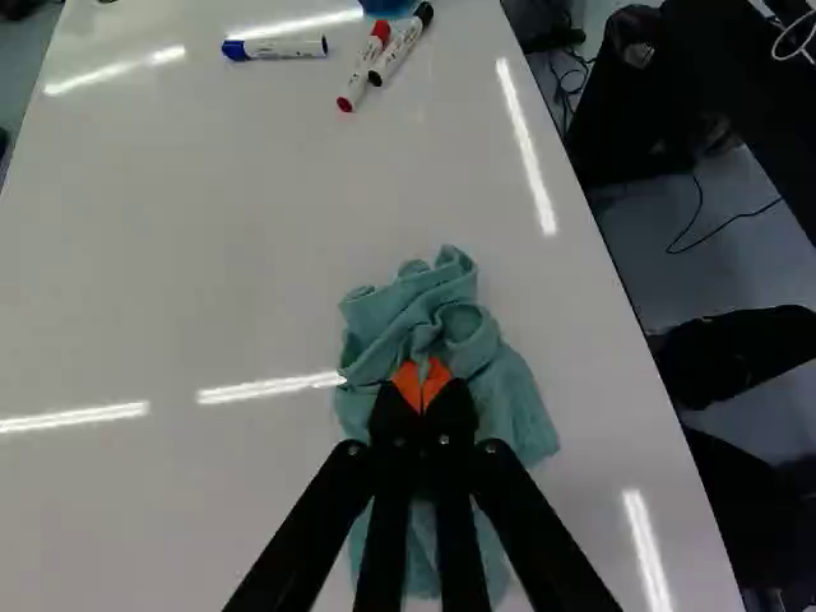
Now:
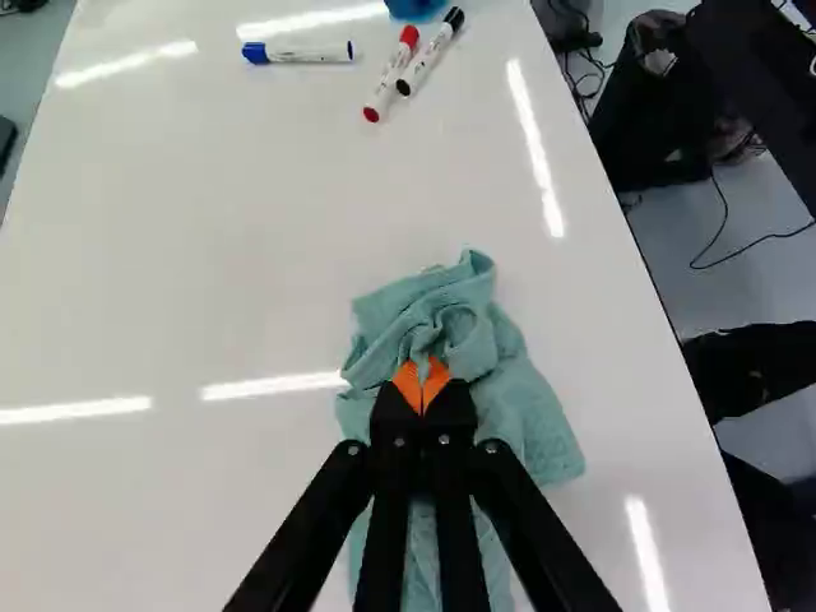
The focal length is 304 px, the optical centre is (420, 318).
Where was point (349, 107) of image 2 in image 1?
[324, 100]
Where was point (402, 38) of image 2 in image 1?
[373, 32]
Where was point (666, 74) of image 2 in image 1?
[644, 67]
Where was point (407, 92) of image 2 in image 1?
[379, 83]
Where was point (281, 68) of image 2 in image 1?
[259, 64]
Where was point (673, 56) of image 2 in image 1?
[651, 49]
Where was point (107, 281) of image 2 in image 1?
[94, 269]
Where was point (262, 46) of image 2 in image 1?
[240, 43]
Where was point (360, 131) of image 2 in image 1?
[336, 125]
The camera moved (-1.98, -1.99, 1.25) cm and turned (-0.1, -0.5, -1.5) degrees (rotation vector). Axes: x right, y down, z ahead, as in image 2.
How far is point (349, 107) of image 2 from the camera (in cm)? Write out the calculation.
In image 1: (324, 100)
Lens distortion: small
Corrected for the turn = (324, 100) rotated by (0.1, 0.5, 1.5) degrees = (333, 97)
Shift in x = 333 − 349 = -16 px
Pixels from centre = 333 − 420 = -87 px
Depth = (focal length × move right − pixels from centre × move ahead) / shift = (304 × (-1.98) − (-87) × 1.25) / (-16) = (-601.92 − (-108.75)) / (-16) = -493.17 / (-16) = 30.8 cm
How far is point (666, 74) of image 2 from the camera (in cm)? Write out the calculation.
In image 1: (644, 67)
Lens distortion: too large to triangulate
Depth ≈ 78.0 cm
